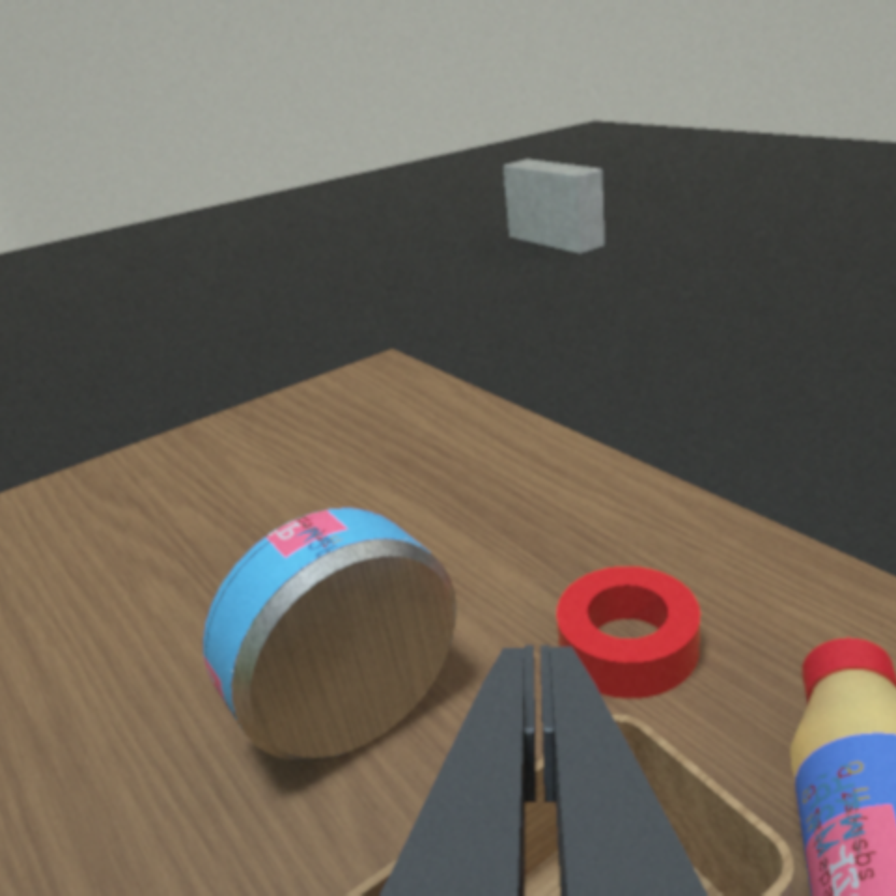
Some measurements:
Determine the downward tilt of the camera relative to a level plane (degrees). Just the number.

29

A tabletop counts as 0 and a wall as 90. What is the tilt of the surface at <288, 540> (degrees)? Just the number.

8

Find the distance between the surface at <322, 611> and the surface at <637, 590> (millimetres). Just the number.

135

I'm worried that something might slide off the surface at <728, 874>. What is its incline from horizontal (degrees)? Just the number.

90

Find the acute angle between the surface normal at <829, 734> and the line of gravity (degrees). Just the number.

39

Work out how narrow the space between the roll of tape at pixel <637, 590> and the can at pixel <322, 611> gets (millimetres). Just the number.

41

